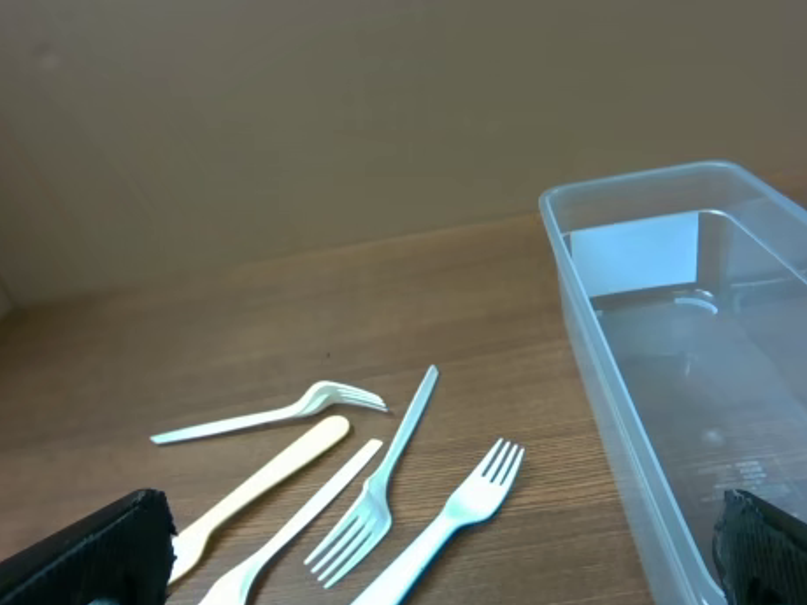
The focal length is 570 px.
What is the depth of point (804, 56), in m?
0.528
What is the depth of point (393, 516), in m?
0.306
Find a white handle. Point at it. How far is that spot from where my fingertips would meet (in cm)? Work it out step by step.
Where the fingertips would meet: at (441, 519), depth ≈ 9.5 cm
White handle: at (323, 437), depth ≈ 36.5 cm
Forward = object depth − fingertip depth = 36.5 − 9.5 = 27.0 cm
Right of the fingertips ≈ -7.8 cm
Down from the fingertips ≈ 4.3 cm
Total distance = √(forward² + right² + down²) = √(27.0² + (-7.8)² + 4.3²) = 28.4 cm
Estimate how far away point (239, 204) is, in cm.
59.7
